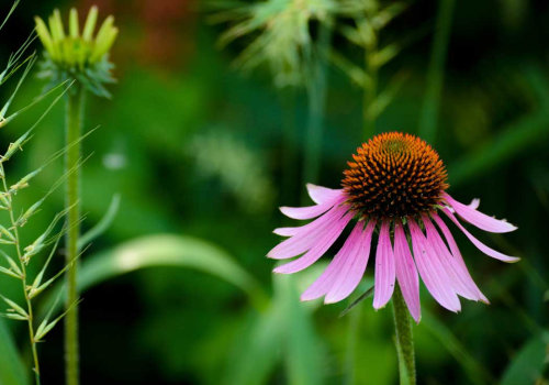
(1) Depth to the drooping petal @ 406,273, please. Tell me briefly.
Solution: Looks like 33.3 cm.
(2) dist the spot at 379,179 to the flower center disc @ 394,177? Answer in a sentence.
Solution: I get 0.6 cm.
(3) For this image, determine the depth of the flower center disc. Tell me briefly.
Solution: About 37.5 cm.
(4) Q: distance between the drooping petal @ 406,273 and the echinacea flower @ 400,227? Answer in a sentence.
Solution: The distance is about 2.7 cm.
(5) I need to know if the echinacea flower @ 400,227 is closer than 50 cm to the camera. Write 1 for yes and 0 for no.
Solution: 1
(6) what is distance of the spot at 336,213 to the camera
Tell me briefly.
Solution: Maybe 37.2 cm.
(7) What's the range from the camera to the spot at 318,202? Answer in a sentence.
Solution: It's roughly 37.5 cm from the lens.
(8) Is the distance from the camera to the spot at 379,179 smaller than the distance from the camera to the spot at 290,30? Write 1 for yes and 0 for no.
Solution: 1
